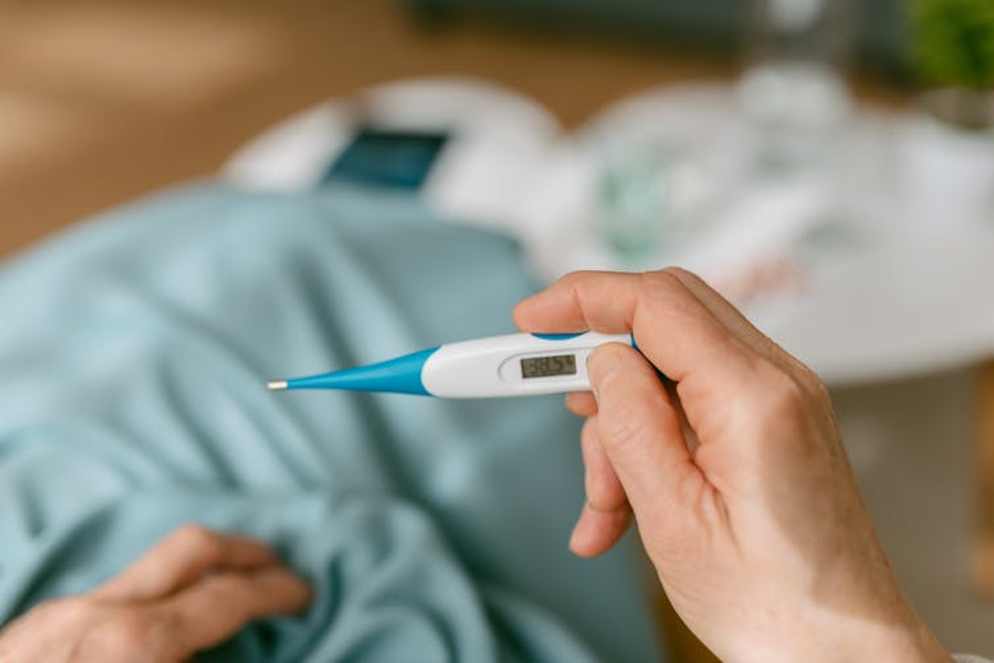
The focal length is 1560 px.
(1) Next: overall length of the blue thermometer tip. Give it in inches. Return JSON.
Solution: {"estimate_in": 1.9}
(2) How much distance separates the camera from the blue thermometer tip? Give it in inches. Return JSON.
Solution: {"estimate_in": 18.8}
